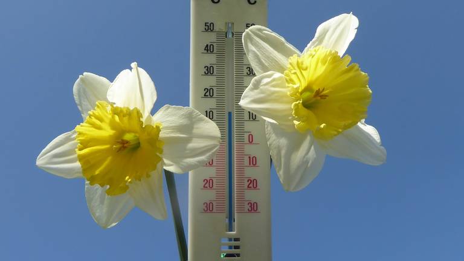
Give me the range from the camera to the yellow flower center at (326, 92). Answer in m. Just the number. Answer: 0.327
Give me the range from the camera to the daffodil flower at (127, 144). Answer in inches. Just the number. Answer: 12.6
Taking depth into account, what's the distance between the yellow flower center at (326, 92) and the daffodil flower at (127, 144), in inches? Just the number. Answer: 4.3
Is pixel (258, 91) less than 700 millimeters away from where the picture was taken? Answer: yes
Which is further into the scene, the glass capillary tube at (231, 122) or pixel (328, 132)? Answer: glass capillary tube at (231, 122)
